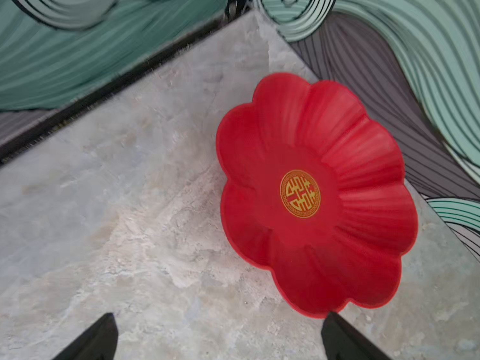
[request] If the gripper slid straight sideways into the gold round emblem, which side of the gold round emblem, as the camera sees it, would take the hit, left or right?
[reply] left
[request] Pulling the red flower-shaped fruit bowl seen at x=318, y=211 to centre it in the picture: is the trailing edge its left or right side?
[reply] right
